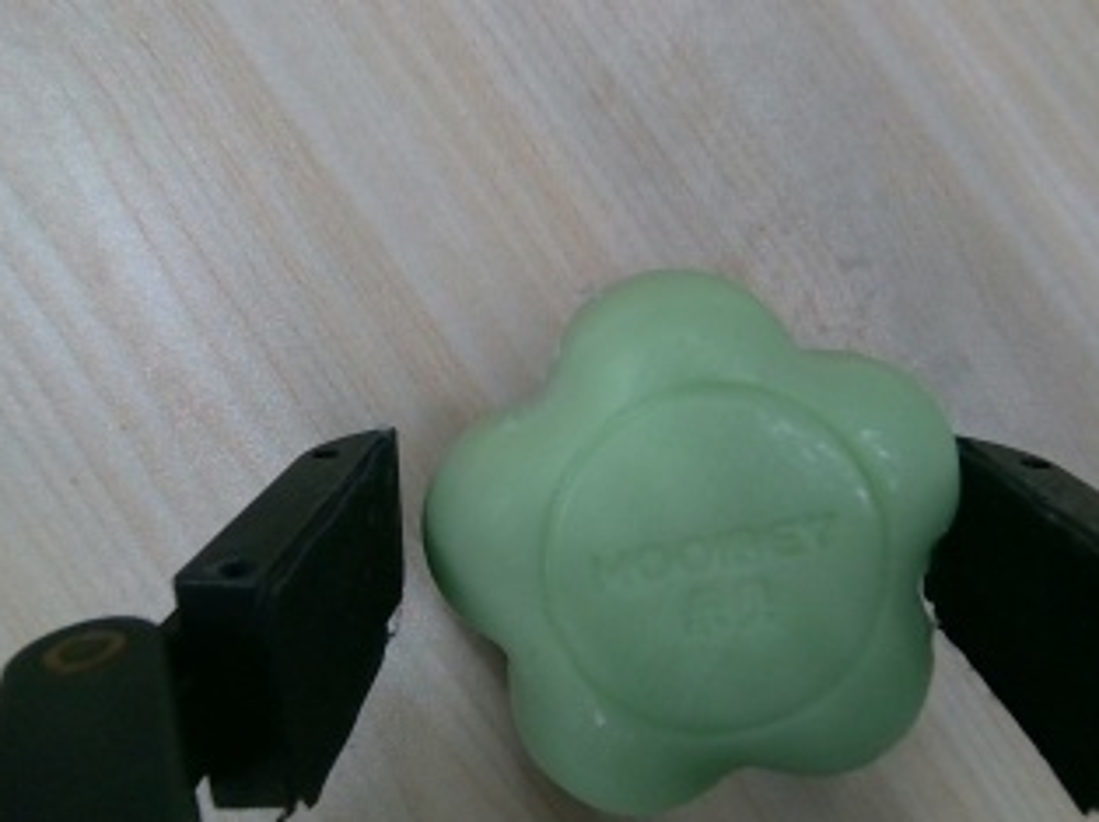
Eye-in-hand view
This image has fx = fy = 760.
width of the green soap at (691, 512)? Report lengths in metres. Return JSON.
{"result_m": 0.058}
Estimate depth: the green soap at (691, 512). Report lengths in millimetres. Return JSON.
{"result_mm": 82}
